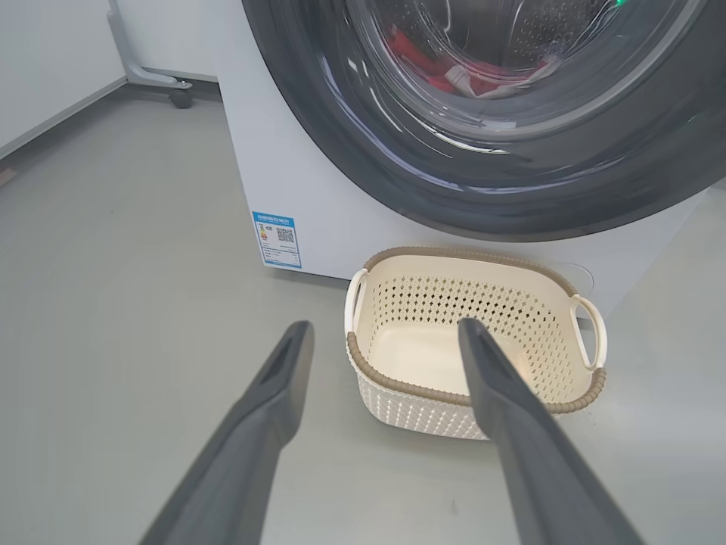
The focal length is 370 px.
Find the distance between the bare grey floor at (84, 319) and pixel (440, 107).
Answer:
Approximately 59.4 cm
Find the distance between the washing machine at (327, 197) and pixel (147, 152).
Answer:
Approximately 66.6 cm
Find the distance between pixel (646, 330) and pixel (403, 205).
Answer:
Approximately 49.9 cm
